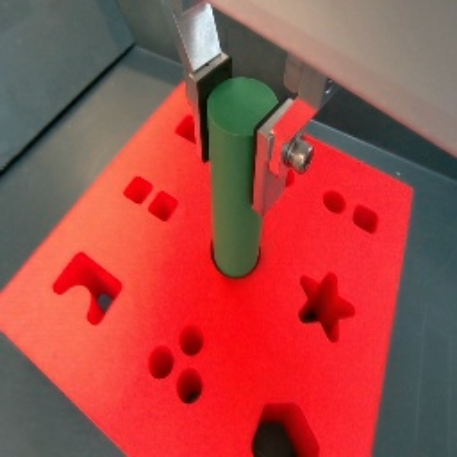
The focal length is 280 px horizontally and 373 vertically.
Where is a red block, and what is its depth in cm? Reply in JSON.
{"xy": [184, 359], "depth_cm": 16.3}
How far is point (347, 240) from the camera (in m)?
0.20
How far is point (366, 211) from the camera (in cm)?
22.0
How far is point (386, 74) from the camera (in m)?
0.06
